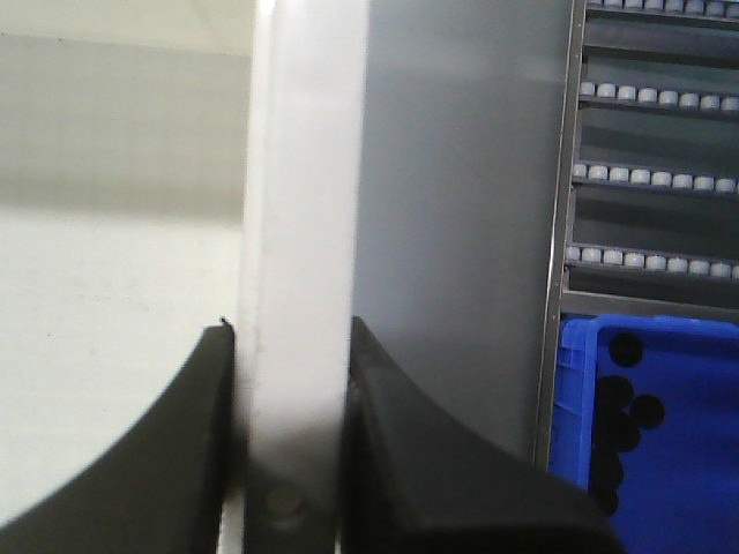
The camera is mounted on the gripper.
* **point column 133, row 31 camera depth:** 0.280m
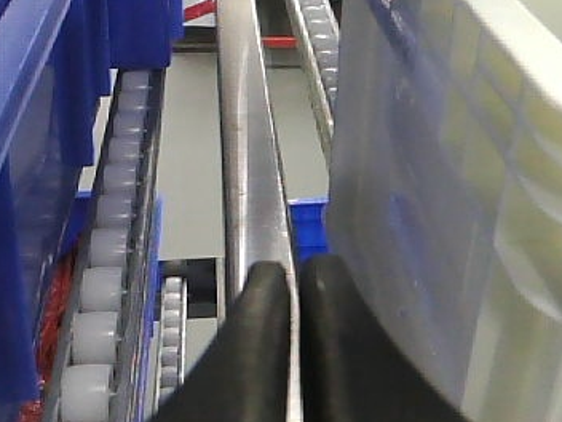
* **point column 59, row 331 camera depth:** 0.418m
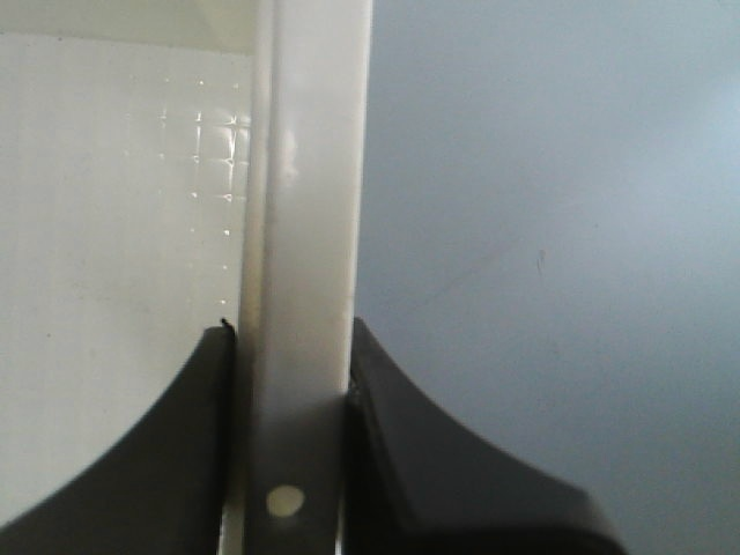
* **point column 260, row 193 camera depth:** 0.094m
